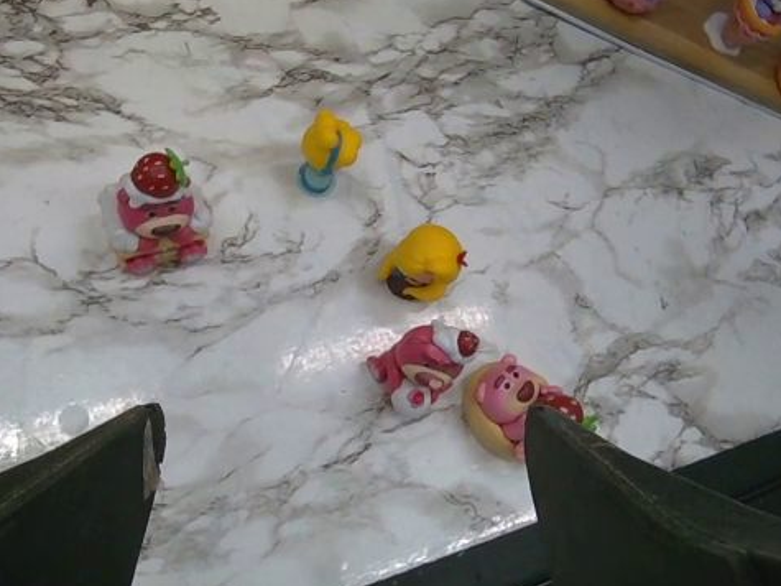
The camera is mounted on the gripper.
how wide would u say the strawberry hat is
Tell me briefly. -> Approximately 21 mm.
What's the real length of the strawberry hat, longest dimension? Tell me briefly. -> 30 mm.
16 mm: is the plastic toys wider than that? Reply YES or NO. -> YES.
